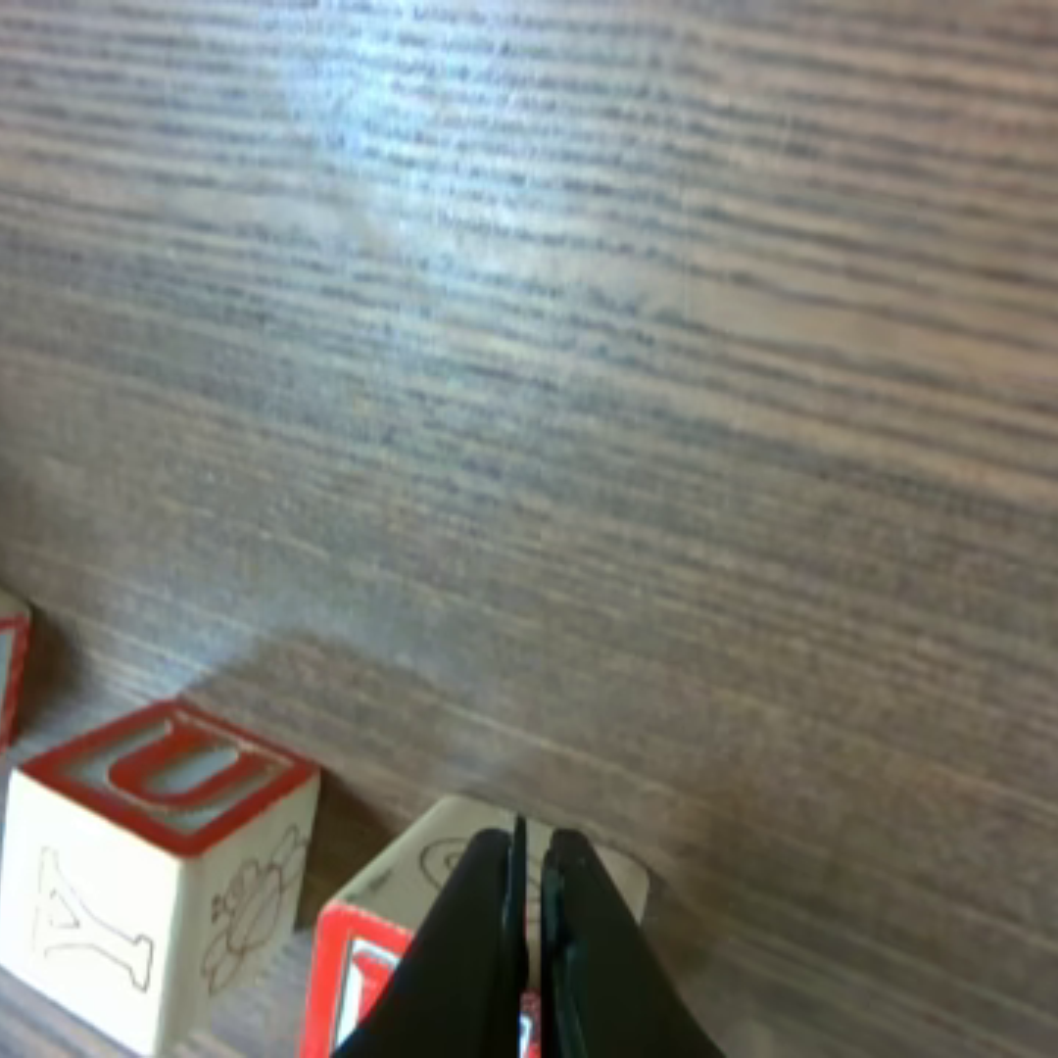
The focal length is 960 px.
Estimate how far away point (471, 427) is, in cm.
12.2
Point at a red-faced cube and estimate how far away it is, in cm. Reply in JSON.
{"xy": [160, 812], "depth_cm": 12.1}
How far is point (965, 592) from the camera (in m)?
0.10
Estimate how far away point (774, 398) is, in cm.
10.7
